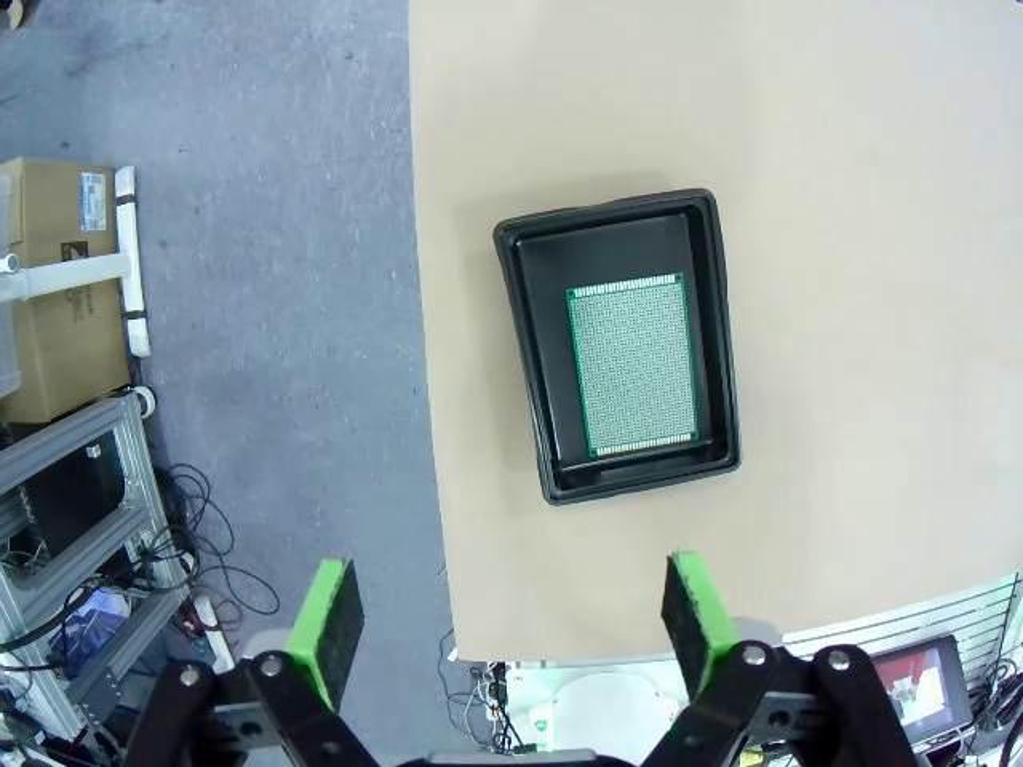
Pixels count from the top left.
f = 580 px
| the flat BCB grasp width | 3.2 inches |
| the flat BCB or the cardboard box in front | the flat BCB |
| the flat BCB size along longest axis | 4.7 inches |
